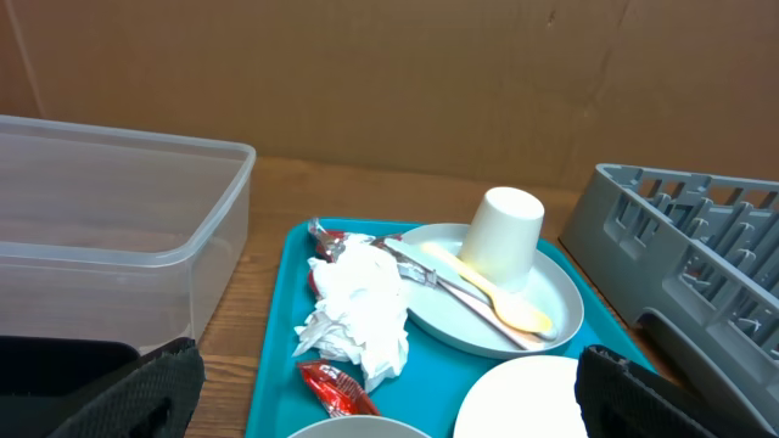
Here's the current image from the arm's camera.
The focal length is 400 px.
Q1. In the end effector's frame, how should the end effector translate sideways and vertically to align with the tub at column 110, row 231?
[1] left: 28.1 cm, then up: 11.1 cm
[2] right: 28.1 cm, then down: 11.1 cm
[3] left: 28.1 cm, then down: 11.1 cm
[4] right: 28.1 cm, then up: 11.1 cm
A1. [3] left: 28.1 cm, then down: 11.1 cm

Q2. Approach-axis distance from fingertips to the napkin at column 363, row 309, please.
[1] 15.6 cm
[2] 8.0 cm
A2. [1] 15.6 cm

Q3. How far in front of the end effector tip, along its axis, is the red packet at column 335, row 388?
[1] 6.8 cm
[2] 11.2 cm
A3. [2] 11.2 cm

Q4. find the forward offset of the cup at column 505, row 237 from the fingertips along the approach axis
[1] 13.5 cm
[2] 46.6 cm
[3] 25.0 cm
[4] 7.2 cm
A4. [3] 25.0 cm

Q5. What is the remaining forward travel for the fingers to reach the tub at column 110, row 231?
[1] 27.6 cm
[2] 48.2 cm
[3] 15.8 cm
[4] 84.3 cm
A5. [1] 27.6 cm

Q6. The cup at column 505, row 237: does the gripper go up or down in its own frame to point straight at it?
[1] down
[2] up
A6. [1] down

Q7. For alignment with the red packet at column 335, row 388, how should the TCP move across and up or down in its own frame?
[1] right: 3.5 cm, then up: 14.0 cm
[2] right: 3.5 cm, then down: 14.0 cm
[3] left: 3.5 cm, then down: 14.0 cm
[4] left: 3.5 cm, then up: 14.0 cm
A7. [3] left: 3.5 cm, then down: 14.0 cm

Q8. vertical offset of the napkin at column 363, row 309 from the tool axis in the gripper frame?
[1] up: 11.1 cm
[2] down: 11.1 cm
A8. [2] down: 11.1 cm

